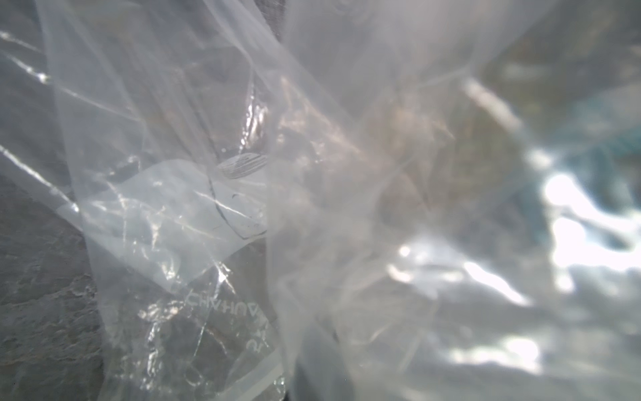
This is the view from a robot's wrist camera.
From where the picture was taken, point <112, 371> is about 0.110 meters away.
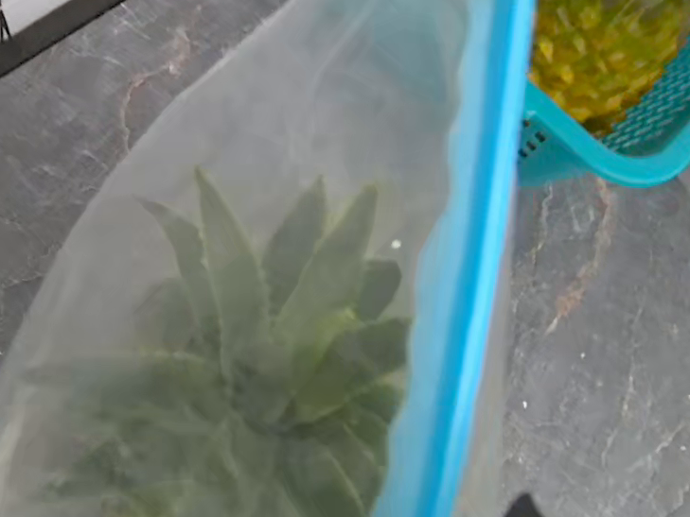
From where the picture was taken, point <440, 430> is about 0.081 meters away.
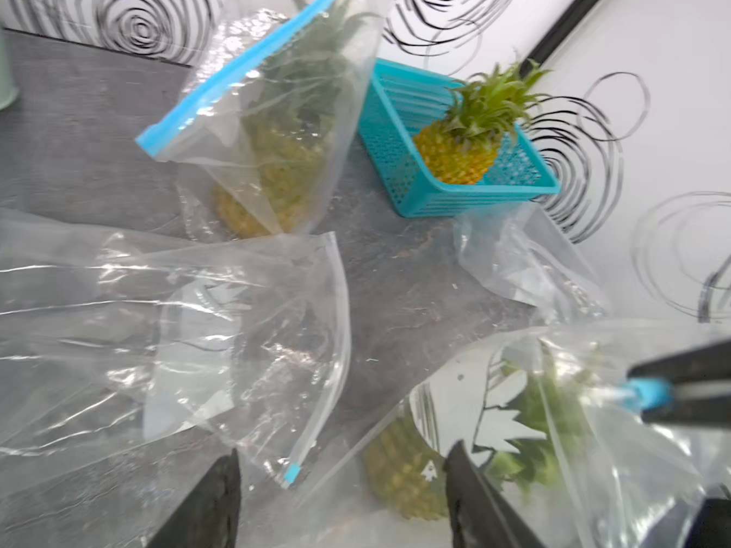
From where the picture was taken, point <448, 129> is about 0.501 meters away.
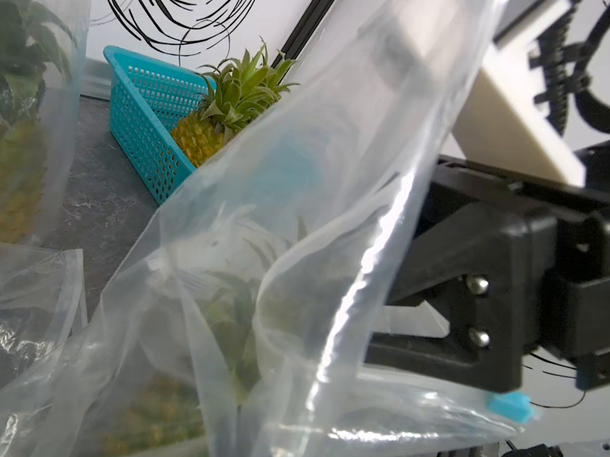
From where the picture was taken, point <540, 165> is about 0.145 meters away.
